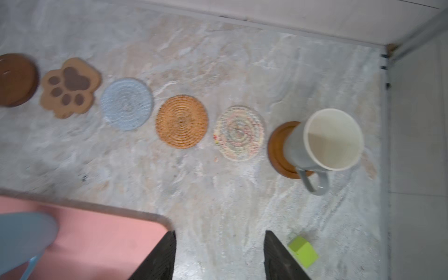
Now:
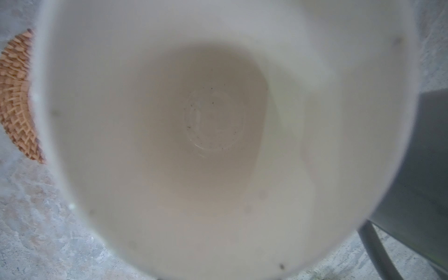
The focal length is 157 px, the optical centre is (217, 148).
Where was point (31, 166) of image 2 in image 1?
[156, 144]
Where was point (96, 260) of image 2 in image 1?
[170, 197]
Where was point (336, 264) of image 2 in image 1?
[305, 224]
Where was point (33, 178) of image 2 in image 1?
[154, 149]
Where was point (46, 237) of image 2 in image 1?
[149, 180]
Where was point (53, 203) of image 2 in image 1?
[159, 162]
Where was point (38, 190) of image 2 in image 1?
[155, 155]
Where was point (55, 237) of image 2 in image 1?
[154, 180]
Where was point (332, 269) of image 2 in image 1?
[303, 228]
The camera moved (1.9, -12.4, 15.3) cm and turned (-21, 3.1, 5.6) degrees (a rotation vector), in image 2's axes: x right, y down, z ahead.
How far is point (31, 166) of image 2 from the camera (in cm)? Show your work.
Same point in image 1: (156, 144)
Lens distortion: small
Without the rotation = (156, 144) rotated by (21, -3.1, -5.6) degrees = (138, 90)
Parallax in x = 138 − 31 = 107 px
Pixels from centre = 138 − 217 = -79 px
Depth = (focal length × move right − pixels from centre × move ahead) ÷ parallax = (157 × 1.9 − (-79) × 15.3) ÷ 107 = (298.3 − (-1208.7)) ÷ 107 = 1507 ÷ 107 = 14.1 cm
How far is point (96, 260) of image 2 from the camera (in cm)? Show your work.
Same point in image 1: (170, 197)
Lens distortion: small, but non-square pixels can throw off triangulation
Depth ≈ 16.2 cm
